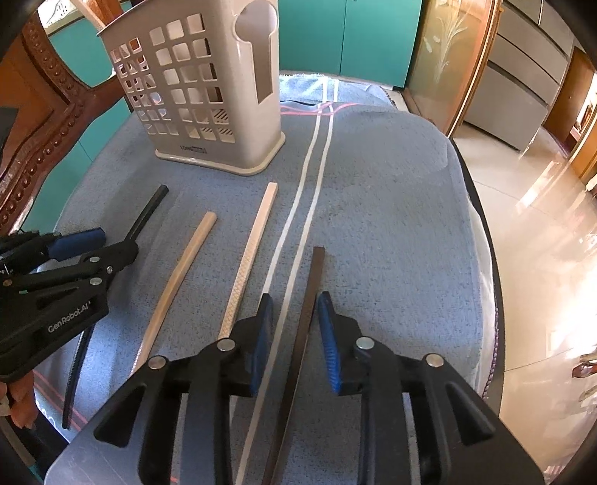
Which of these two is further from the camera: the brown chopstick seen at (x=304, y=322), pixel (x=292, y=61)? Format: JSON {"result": "pixel (x=292, y=61)"}
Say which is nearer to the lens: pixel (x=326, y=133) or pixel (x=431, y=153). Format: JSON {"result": "pixel (x=431, y=153)"}
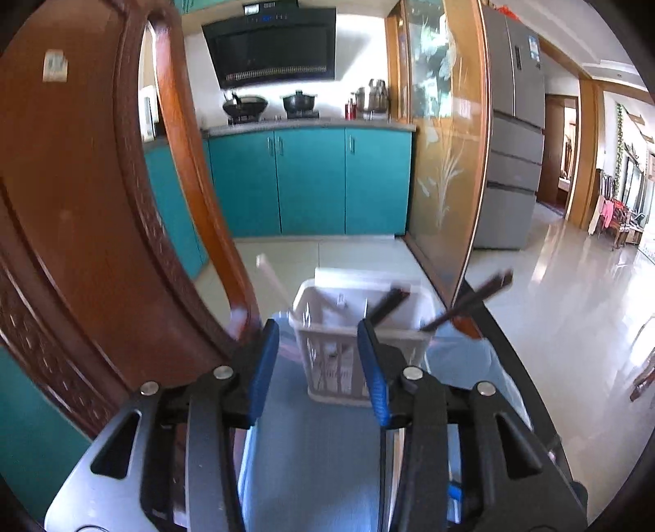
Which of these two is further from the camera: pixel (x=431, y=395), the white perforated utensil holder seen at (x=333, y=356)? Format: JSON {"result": "white perforated utensil holder seen at (x=333, y=356)"}
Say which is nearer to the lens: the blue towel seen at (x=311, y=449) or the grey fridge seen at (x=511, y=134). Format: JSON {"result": "blue towel"}
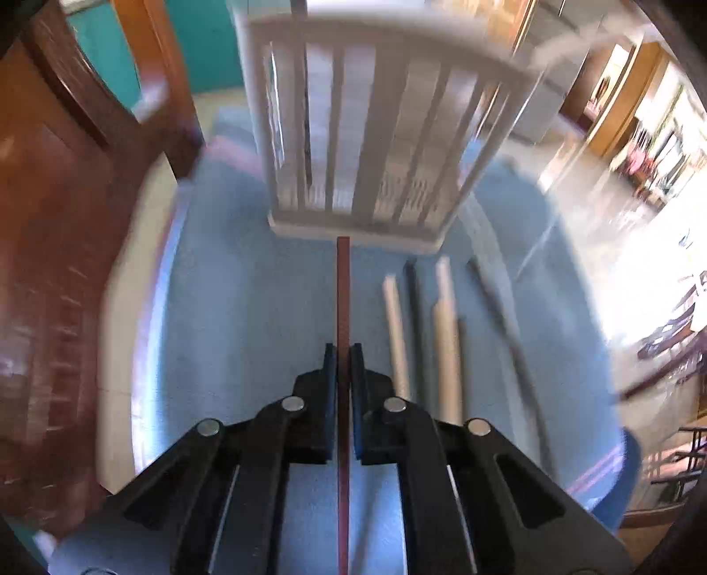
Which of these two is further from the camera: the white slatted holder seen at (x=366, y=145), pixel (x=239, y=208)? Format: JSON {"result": "pixel (x=239, y=208)"}
